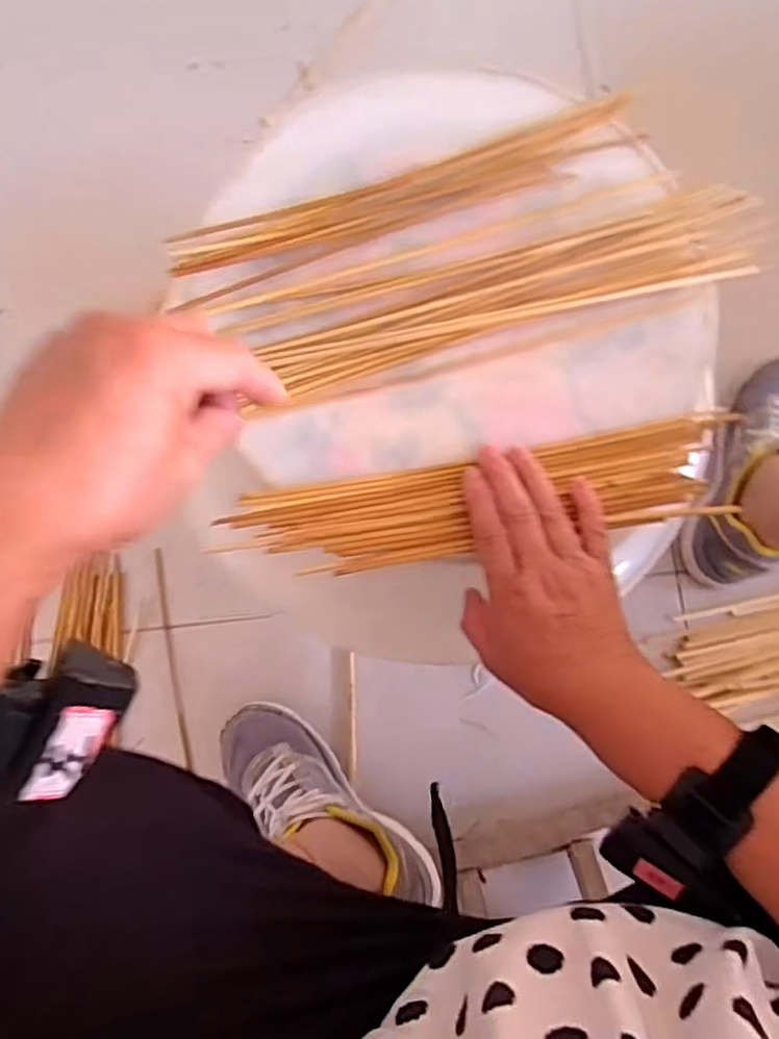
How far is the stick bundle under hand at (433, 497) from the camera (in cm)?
42.7
